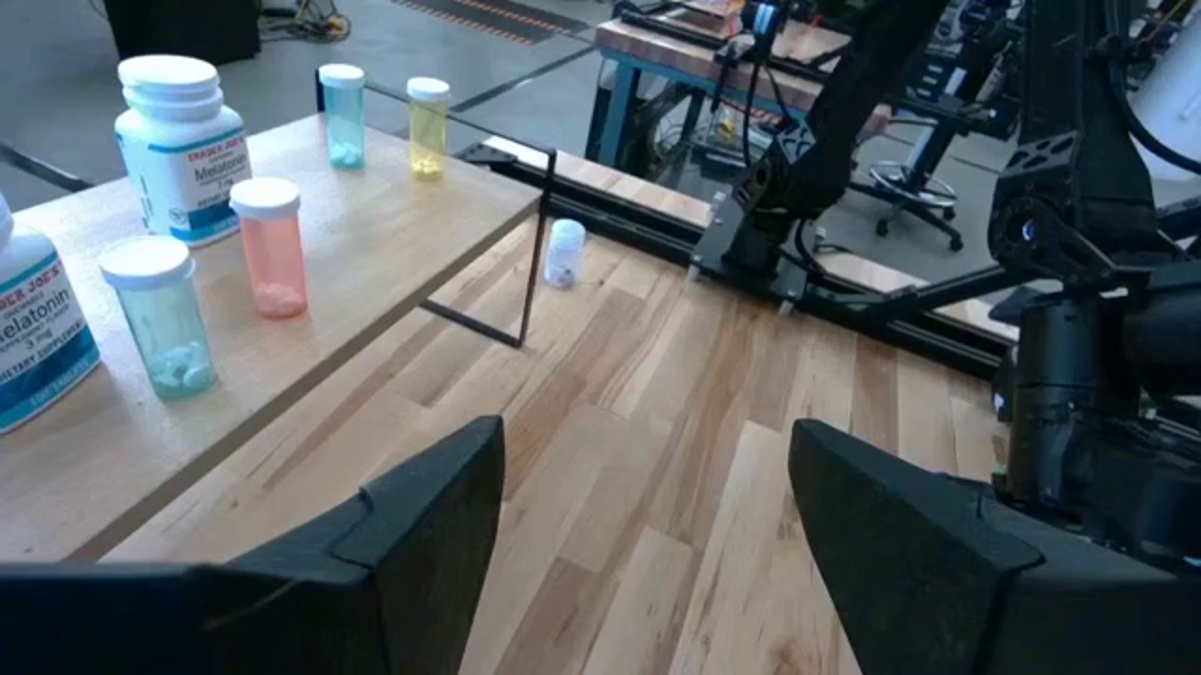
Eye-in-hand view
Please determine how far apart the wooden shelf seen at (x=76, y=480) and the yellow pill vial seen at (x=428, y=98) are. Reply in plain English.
The distance of the wooden shelf seen at (x=76, y=480) from the yellow pill vial seen at (x=428, y=98) is about 29.0 cm.
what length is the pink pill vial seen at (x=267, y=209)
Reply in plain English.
Measured along its longest side, the pink pill vial seen at (x=267, y=209) is about 6.4 cm.
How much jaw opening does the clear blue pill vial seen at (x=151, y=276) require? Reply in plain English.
The real-world width of the clear blue pill vial seen at (x=151, y=276) is close to 2.5 cm.
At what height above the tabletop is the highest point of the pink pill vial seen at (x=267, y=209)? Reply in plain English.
The top of the pink pill vial seen at (x=267, y=209) is 20.9 cm above the tabletop.
